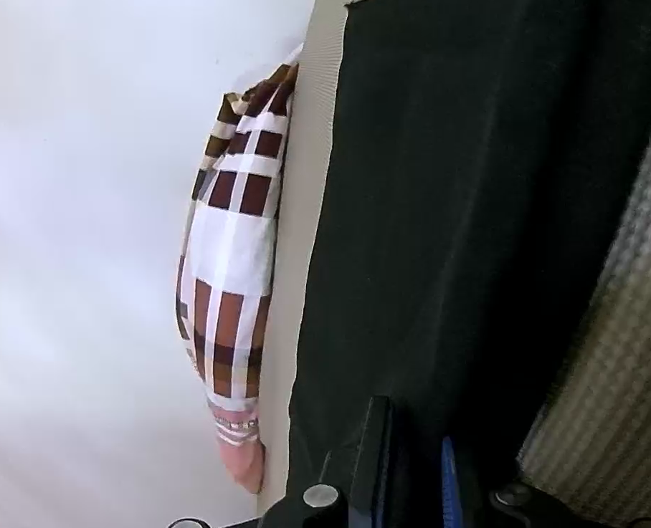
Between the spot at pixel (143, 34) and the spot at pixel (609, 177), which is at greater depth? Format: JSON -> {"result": "spot at pixel (143, 34)"}
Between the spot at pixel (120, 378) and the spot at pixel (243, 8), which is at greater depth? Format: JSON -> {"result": "spot at pixel (120, 378)"}
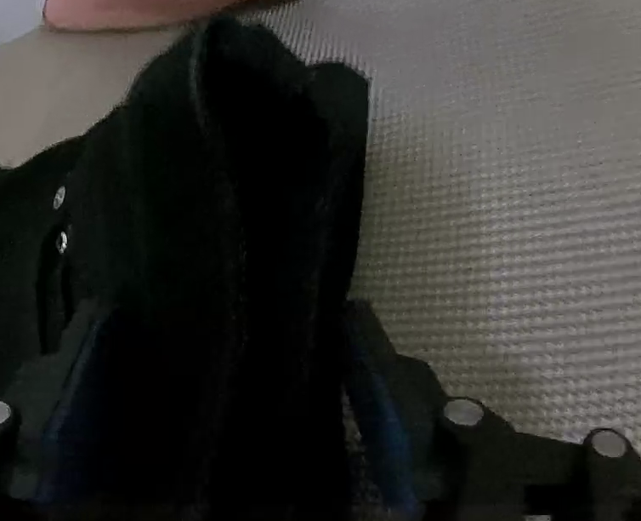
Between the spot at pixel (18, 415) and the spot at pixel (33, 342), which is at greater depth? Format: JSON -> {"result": "spot at pixel (33, 342)"}
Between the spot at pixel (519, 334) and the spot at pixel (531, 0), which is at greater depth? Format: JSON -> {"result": "spot at pixel (531, 0)"}
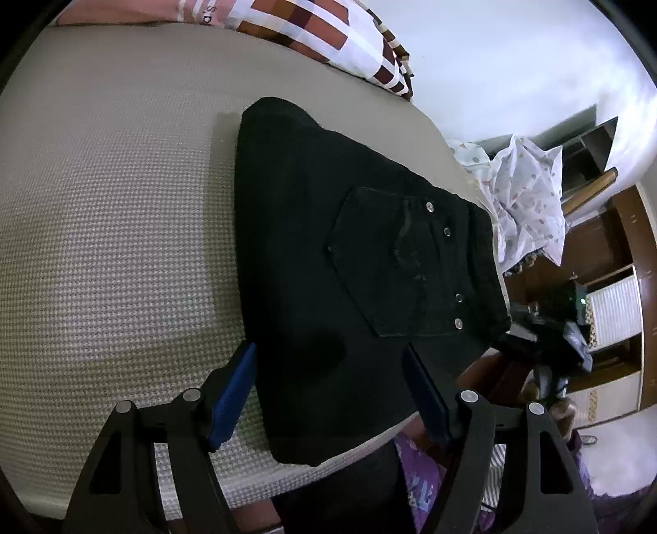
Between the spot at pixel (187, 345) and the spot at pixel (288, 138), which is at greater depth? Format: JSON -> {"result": "spot at pixel (288, 138)"}
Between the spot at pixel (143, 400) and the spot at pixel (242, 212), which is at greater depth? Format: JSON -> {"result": "spot at pixel (242, 212)"}
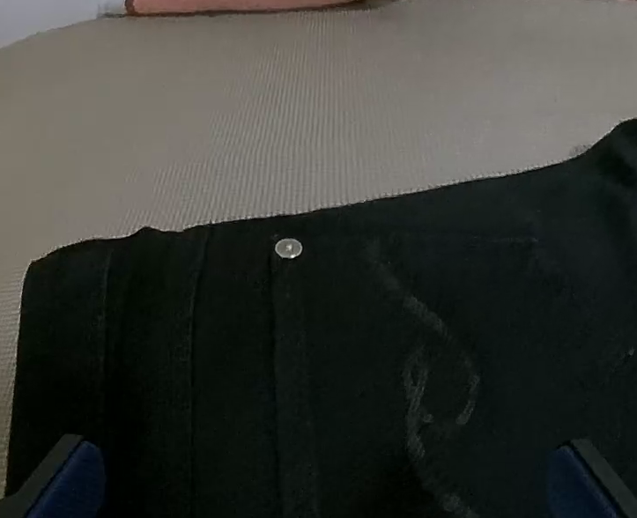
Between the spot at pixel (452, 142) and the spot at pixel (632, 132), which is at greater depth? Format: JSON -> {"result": "spot at pixel (452, 142)"}
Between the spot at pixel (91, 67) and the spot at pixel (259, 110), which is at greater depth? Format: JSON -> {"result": "spot at pixel (91, 67)"}
